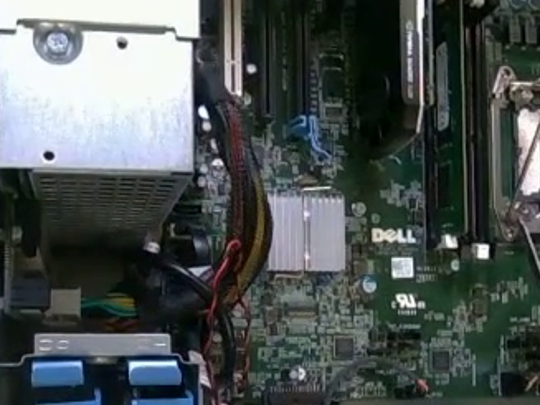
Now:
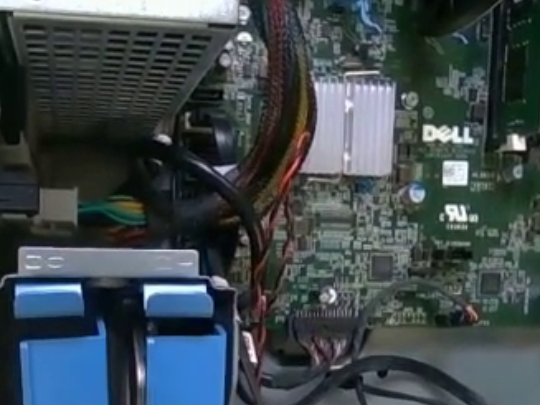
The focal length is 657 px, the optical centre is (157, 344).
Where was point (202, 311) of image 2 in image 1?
[173, 380]
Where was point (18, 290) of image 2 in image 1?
[35, 365]
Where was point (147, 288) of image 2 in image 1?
[131, 363]
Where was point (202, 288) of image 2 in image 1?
[173, 362]
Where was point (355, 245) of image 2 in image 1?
[320, 330]
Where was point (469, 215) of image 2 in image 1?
[417, 302]
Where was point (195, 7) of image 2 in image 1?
[162, 162]
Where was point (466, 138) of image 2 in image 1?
[409, 238]
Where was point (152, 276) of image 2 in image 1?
[135, 354]
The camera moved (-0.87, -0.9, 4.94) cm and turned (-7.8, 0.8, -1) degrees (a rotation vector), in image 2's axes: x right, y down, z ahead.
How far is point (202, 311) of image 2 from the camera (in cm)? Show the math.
Match in image 1: (173, 380)
Lens distortion: small
Corrected for the turn = (173, 380) rotated by (7.8, -0.8, 1) degrees = (164, 291)
Parallax in x = 164 - 202 = -38 px
Pixels from centre = 164 - 157 = 7 px
Depth = (focal length * move right - pixels from centre * move ahead) / parallax = (657 * (-0.87) - 7 * 4.94) / (-38) = (-571.59 - 34.58) / (-38) = -606.17 / (-38) = 16.0 cm
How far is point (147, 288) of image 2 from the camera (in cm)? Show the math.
Match in image 1: (131, 363)
Lens distortion: small
Corrected for the turn = (131, 363) rotated by (7.8, -0.8, 1) degrees = (122, 273)
Parallax in x = 122 - 147 = -25 px
Pixels from centre = 122 - 157 = -35 px
Depth = (focal length * move right - pixels from centre * move ahead) / parallax = (657 * (-0.87) - (-35) * 4.94) / (-25) = (-571.59 - (-172.9)) / (-25) = -398.69 / (-25) = 15.9 cm
